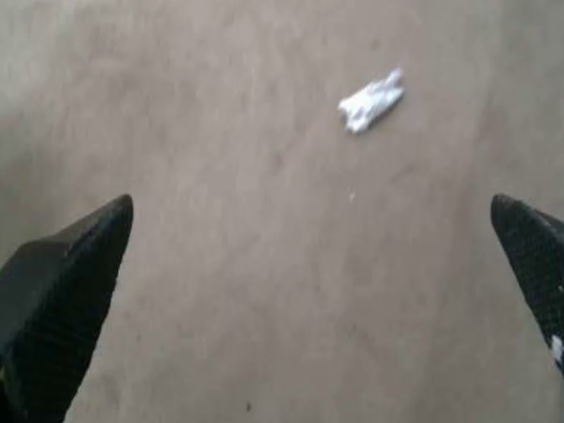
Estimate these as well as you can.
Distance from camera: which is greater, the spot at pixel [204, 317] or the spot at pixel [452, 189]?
The spot at pixel [452, 189] is farther.
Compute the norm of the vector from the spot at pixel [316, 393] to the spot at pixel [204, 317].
Estimated: 10.3 cm.
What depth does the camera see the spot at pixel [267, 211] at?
Around 40.0 cm.
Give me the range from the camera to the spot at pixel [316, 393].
It's about 33.2 cm away.
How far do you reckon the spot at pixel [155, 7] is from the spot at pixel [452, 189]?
It's about 41.0 cm.
